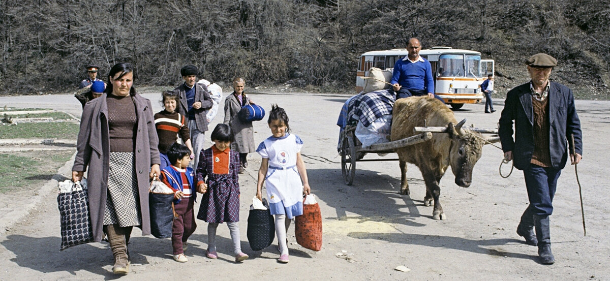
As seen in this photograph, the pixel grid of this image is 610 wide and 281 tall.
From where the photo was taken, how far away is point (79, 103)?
27734 mm

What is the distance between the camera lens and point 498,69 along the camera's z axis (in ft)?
118

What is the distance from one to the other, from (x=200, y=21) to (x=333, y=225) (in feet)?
122

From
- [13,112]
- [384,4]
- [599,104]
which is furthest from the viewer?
[384,4]

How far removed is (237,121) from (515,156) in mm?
5281

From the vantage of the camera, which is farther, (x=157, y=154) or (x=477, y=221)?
(x=477, y=221)

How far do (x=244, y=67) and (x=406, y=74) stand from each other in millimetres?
32556

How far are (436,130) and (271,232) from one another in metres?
2.48

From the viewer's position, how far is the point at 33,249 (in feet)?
18.2

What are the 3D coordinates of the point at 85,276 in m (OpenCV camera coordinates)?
(-1.92, 1.19, 4.79)

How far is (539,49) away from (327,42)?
15.0m

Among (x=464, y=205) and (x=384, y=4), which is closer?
(x=464, y=205)

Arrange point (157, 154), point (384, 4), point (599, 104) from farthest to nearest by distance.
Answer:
point (384, 4)
point (599, 104)
point (157, 154)

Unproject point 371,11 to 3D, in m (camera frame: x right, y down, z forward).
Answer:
(4.75, -9.14, 38.88)

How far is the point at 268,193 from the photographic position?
209 inches

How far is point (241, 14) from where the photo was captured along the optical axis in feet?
140

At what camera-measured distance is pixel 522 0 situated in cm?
4006

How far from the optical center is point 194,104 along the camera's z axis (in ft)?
27.6

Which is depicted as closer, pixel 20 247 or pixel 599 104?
pixel 20 247

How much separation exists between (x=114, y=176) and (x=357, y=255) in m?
2.45

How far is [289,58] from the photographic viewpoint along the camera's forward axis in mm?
41125

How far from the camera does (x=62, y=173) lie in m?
9.20

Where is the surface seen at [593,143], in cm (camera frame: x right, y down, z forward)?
(713, 6, 1350)
